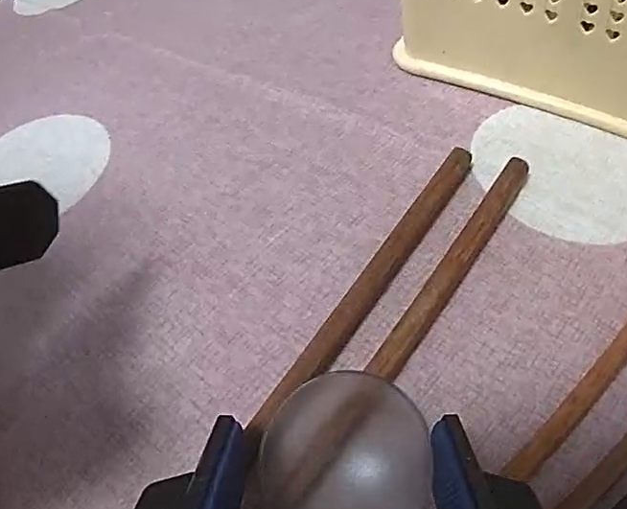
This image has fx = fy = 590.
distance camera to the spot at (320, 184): 18.5 cm
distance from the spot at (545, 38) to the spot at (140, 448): 17.7 cm
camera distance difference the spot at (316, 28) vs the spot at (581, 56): 7.1 cm
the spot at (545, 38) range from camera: 18.1 cm
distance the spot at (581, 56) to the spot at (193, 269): 14.5 cm
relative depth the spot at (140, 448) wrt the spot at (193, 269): -3.4 cm
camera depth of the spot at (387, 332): 14.9 cm
